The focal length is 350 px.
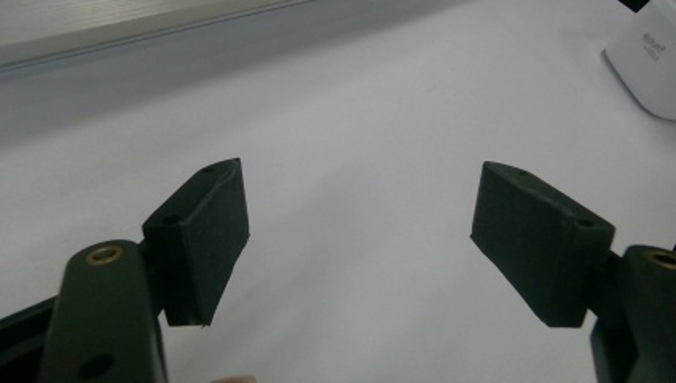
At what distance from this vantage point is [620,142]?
287 mm

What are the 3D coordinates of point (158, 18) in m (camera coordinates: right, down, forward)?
(-0.101, -0.098, 0.195)

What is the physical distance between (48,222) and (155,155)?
0.164ft

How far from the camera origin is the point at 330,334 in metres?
0.15

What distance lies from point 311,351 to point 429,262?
76 millimetres

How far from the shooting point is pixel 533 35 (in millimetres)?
340

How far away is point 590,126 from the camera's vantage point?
28.7 cm

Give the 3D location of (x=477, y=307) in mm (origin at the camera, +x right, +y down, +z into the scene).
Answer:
(71, 59, 174)

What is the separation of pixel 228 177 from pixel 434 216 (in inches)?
5.29

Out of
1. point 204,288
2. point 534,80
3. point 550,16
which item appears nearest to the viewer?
point 204,288

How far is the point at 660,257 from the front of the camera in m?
0.07

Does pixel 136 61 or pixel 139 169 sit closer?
pixel 139 169

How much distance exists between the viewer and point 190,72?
19.8cm

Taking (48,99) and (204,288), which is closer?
(204,288)

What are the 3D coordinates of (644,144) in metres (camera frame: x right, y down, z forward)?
(0.267, -0.040, 0.296)

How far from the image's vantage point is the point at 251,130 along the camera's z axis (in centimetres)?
19.0

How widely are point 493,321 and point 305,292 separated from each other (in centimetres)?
9.7

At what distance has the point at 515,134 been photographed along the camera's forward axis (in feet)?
0.84

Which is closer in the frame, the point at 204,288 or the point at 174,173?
the point at 204,288

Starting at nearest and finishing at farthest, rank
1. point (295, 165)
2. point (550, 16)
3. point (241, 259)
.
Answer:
point (241, 259) < point (295, 165) < point (550, 16)

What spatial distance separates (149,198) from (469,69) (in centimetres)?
25.4

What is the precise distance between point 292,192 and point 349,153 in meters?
0.04

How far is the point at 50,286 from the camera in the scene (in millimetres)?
126
